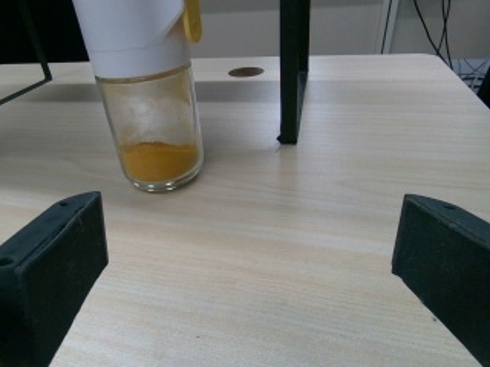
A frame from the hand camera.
How wide must the gripper open to fit around the small jar at pixel (x=150, y=110)? -> Roughly 6.2 cm.
how far apart the small jar at pixel (x=150, y=110) and the white cap at pixel (x=132, y=28) -> Close to 5.2 cm.
Distance of the white cap from the lens? -> Its depth is about 18.8 cm.
